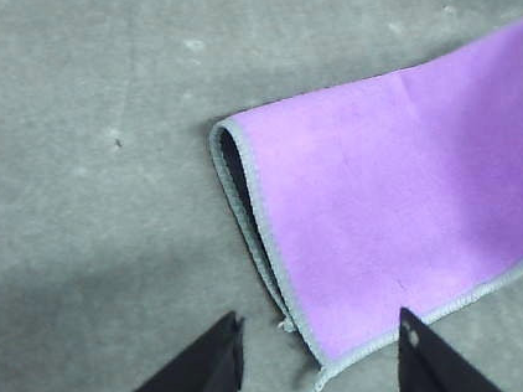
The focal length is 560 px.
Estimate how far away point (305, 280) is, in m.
0.259
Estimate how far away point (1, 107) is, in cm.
25.1
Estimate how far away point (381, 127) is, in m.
0.302
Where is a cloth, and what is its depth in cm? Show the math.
Location: (410, 187)
Opposite edges: (399, 70), (497, 288)
Size in the image = √((497 − 399)² + (288 − 70)²) = 239 px
Actual size ≈ 13.4 cm
Depth = focal length × actual size / size in the image = 560 × 13.4 / 239 = 31.4 cm
